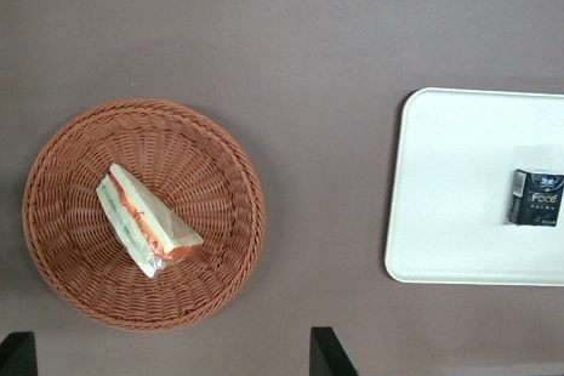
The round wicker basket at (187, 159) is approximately 0.29 meters in width.
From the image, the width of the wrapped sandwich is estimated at 0.07 meters.
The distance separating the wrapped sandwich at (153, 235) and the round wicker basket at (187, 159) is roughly 0.12 meters.
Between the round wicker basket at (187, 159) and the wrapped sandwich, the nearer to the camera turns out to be the wrapped sandwich.
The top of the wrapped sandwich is 0.12 meters above the tabletop.
